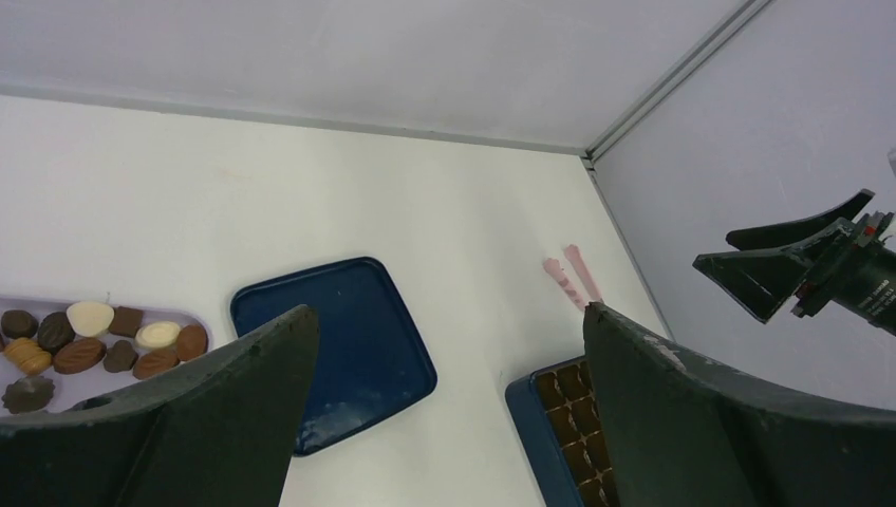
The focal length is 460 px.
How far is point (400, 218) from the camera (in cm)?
63.6
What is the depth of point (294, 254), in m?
0.535
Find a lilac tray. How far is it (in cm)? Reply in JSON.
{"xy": [79, 386], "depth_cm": 38.4}
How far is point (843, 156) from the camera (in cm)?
64.3
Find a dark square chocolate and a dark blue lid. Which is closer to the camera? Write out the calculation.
Dark square chocolate: at (129, 316), depth: about 41.2 cm
Dark blue lid: at (374, 372), depth: about 50.8 cm
Compare the depths: 41.2 < 50.8
Closer: dark square chocolate
